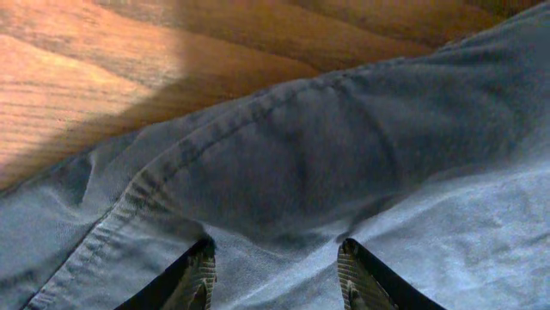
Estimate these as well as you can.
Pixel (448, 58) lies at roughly 91mm from the camera.
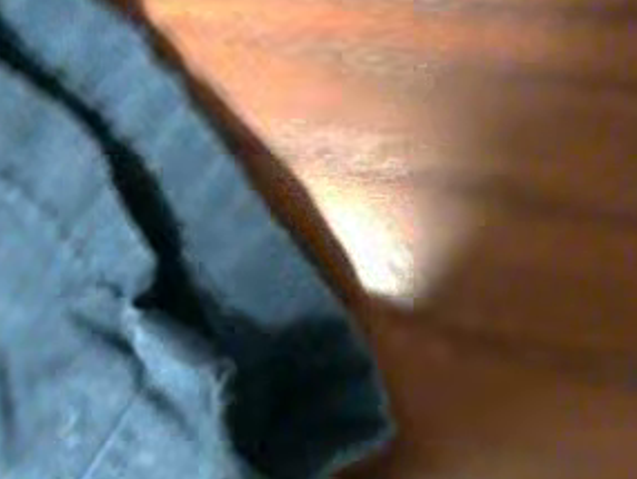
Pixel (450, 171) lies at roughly 78mm from the camera.
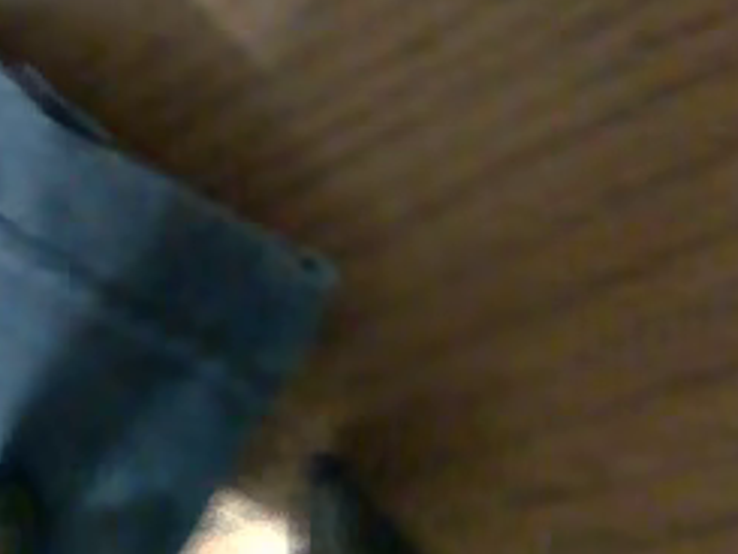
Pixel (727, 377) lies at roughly 86mm from the camera.
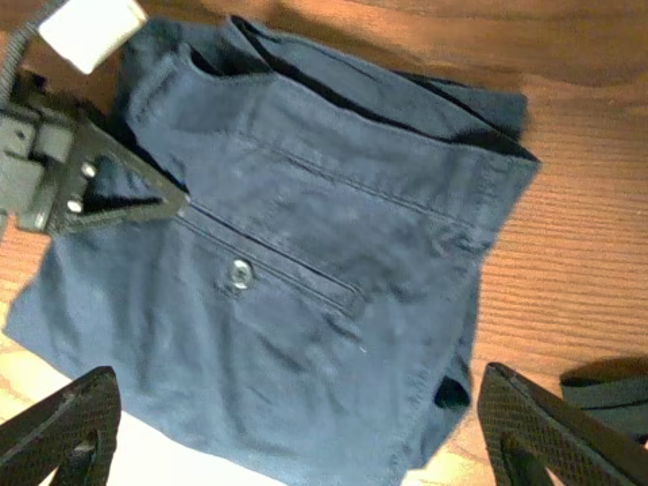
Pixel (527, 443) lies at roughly 65mm from the camera.
